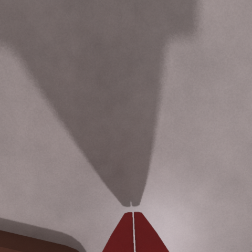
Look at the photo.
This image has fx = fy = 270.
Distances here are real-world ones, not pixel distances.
Give me the direct distance from the spot at (152, 198) to the spot at (215, 82). Roughly is fine.
7 cm
I want to know how far the spot at (146, 58) is from the camera. Roughly is fine.
13 cm
In three-dimensional space, how far apart are the spot at (89, 4) and the spot at (238, 11)? Roughly is fine.
7 cm
Quick one: depth of the spot at (178, 202)? Roughly is fine.
14 cm
how far away is the spot at (89, 4) from the camera in this shot
Roughly is fine.
12 cm
